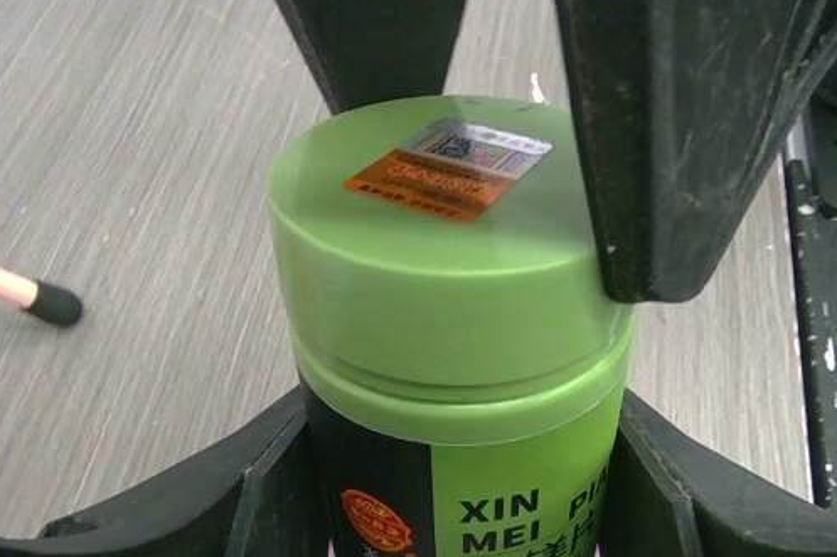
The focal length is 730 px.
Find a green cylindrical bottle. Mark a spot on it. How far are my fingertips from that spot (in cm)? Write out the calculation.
Where the fingertips would meet: pixel (459, 393), depth ≈ 14.9 cm
Green cylindrical bottle: pixel (462, 334), depth ≈ 8.1 cm
Forward = object depth − fingertip depth = 8.1 − 14.9 = -6.8 cm
Right of the fingertips ≈ 0.2 cm
Down from the fingertips ≈ -1.5 cm
Straight-line distance = √(forward² + right² + down²) = √((-6.8)² + 0.2² + (-1.5)²) = 7.0 cm
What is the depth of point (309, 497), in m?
0.118
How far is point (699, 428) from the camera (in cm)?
34.6
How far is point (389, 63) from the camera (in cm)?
11.3
